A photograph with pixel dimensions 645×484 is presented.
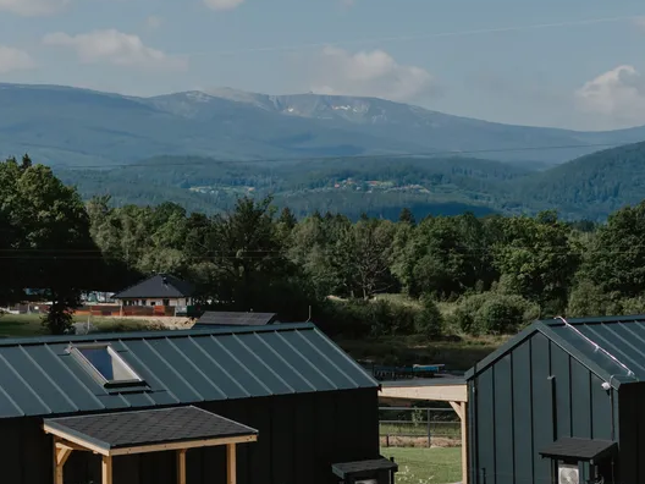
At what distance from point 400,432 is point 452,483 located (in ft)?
46.5

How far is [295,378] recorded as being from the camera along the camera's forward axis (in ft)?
81.0

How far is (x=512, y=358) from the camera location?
90.7 ft

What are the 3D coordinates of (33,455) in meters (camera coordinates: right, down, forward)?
(-4.47, 3.30, 21.53)

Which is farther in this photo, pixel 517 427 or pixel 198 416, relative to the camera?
pixel 517 427

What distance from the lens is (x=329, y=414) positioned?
81.1 ft

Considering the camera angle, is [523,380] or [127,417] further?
[523,380]

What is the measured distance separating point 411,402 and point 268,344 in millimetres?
30562

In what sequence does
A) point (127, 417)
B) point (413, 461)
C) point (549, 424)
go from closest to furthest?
point (127, 417) → point (549, 424) → point (413, 461)

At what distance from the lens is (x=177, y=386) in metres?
23.6

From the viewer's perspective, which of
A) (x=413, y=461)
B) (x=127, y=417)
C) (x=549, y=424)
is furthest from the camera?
(x=413, y=461)

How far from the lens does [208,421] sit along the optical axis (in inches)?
878

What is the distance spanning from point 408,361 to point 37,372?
56.6 metres

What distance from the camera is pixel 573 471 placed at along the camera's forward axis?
25533mm

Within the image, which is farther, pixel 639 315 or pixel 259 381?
pixel 639 315

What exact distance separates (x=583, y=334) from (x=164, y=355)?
835 cm

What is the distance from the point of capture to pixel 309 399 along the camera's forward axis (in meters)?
24.4

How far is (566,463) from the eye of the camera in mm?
25692

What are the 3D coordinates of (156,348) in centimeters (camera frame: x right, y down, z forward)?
(-294, 190, 2468)

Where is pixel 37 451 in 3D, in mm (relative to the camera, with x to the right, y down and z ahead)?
(-4426, 3252, 21575)

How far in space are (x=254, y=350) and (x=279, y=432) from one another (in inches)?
74.6

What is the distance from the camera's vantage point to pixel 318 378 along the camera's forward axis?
2484 cm

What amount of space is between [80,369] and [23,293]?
57.7 meters
